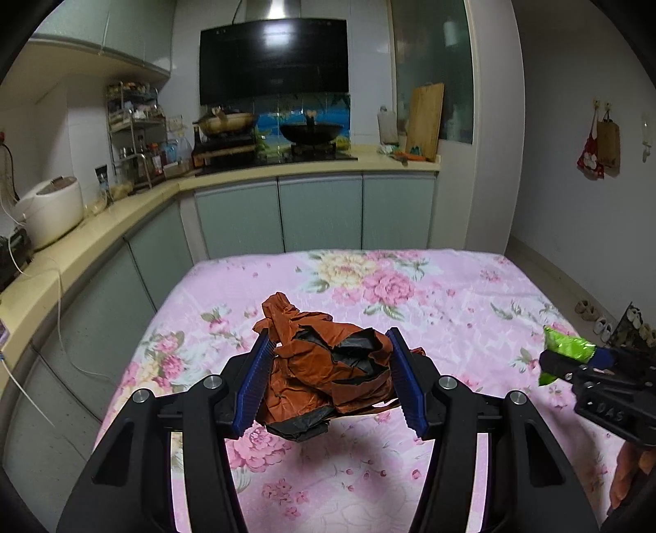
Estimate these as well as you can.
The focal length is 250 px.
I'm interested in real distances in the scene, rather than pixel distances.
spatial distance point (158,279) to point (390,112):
1522 mm
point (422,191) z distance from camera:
1108 mm
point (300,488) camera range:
147 mm
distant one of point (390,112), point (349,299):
point (390,112)
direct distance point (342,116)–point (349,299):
1408 mm
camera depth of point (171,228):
848 mm
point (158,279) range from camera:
710 mm
